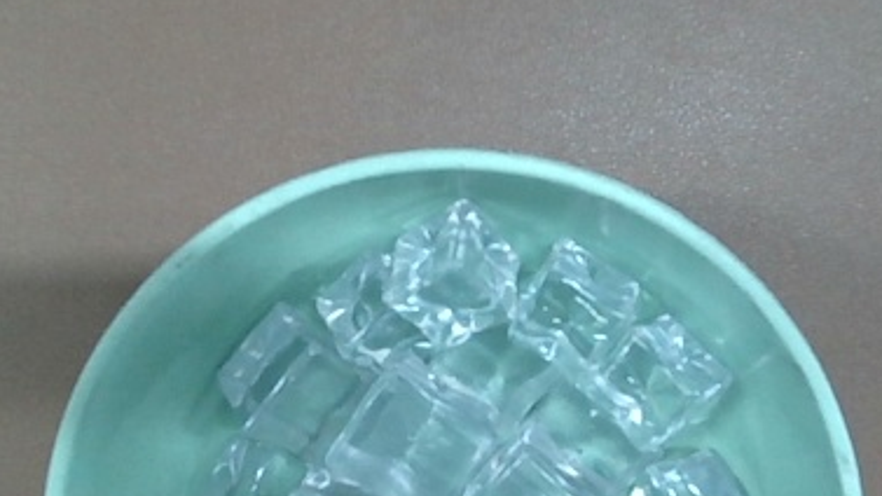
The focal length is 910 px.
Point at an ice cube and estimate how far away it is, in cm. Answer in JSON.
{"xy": [574, 310], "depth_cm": 16.5}
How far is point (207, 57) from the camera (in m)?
0.189
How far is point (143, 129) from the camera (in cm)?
19.1
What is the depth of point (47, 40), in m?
0.189
